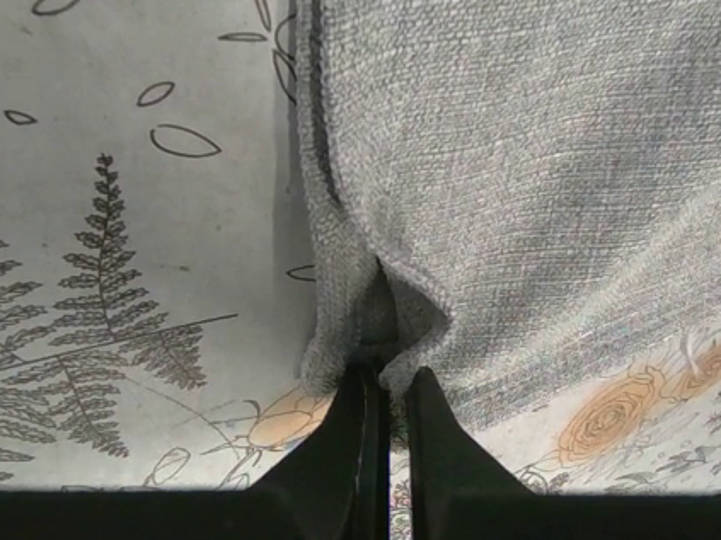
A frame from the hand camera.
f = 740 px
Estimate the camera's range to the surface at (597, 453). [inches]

Somewhere near 9.3in.

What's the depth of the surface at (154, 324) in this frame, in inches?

That's 4.6in.

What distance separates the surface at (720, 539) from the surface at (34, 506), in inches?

About 1.2in apart.

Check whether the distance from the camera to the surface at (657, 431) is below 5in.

No

